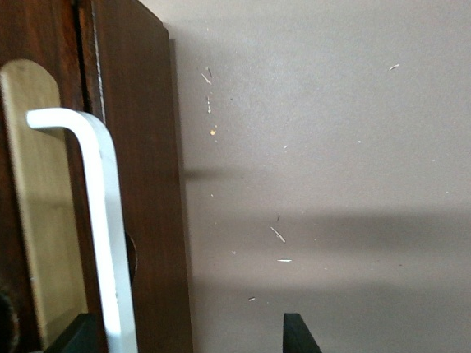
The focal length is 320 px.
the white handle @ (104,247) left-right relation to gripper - left
